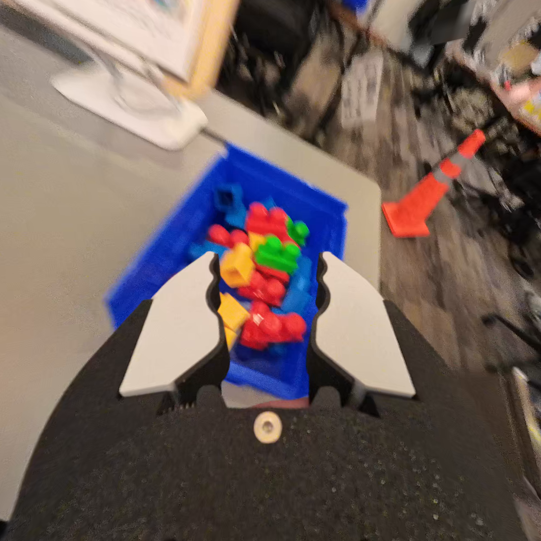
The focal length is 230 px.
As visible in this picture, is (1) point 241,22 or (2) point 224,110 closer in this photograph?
(2) point 224,110

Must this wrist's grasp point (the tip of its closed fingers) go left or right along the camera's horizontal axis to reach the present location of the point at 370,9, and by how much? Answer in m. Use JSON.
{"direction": "right", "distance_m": 0.794}

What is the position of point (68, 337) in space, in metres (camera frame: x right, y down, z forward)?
(-0.226, 0.074, 0.254)

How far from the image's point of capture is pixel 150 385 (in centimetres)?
6.1

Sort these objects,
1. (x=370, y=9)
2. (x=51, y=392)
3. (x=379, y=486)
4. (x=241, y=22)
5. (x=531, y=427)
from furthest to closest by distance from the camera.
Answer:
1. (x=370, y=9)
2. (x=241, y=22)
3. (x=531, y=427)
4. (x=51, y=392)
5. (x=379, y=486)

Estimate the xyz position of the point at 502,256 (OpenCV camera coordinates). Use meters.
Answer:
(2.241, -0.138, 2.195)

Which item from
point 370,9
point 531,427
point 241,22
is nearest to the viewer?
point 531,427

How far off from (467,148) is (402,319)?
1787 millimetres

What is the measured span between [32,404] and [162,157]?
397 mm

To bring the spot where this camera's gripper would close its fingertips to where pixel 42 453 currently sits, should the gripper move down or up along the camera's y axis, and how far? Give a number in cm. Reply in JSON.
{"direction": "down", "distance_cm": 4.9}

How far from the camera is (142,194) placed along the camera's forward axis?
0.370 metres

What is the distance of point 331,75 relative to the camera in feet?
9.623

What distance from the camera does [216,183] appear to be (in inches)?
13.61

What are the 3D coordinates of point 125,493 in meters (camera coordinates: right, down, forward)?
(-0.026, 0.040, 0.040)

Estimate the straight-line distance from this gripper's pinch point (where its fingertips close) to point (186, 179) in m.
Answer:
0.350

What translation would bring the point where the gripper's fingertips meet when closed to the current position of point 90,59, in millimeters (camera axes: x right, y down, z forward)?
(-377, -435, 334)

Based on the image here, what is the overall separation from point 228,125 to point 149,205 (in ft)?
1.006

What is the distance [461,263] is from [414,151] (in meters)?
1.578

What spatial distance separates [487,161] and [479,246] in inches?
90.67

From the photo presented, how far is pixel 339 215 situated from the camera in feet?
1.249

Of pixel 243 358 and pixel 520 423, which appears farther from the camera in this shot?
pixel 520 423

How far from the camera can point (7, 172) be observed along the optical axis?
0.314m

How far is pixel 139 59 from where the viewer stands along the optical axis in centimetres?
30.3

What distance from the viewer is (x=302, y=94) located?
7.868 ft

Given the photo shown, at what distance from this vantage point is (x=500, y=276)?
6.601 feet

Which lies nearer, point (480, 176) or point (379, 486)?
point (379, 486)

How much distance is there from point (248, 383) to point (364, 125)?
3.109m
